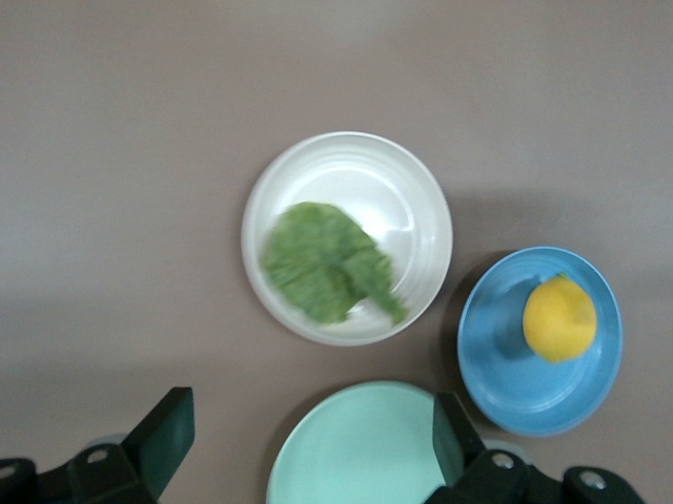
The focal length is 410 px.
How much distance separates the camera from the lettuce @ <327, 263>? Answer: 388 mm
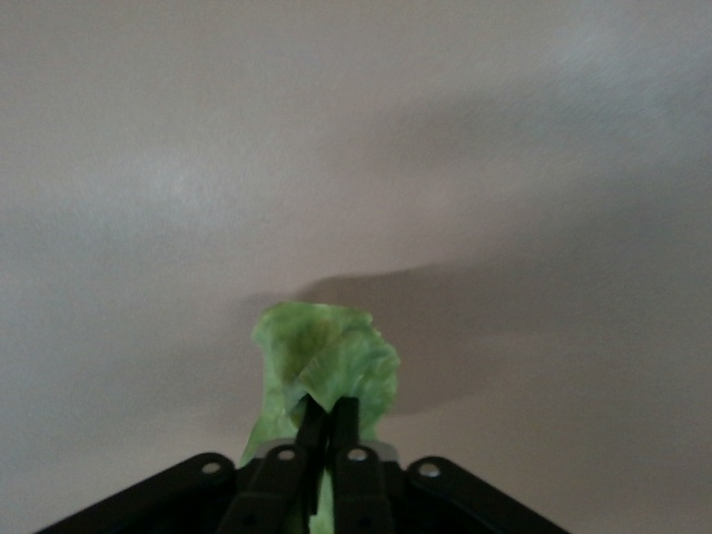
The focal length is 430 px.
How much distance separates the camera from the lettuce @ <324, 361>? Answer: 150 mm
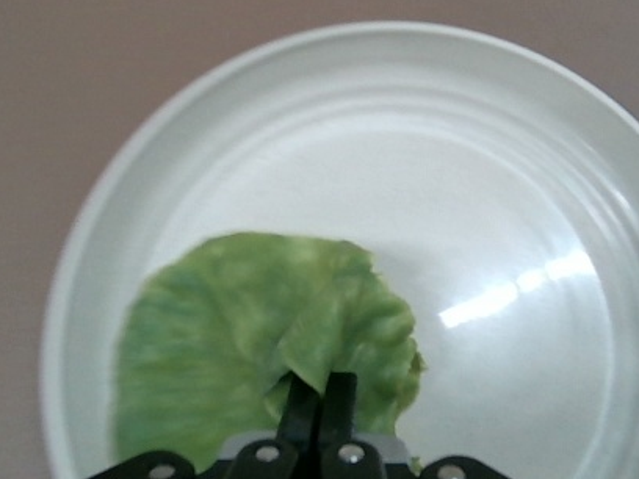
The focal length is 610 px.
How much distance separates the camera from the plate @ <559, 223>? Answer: 196 mm
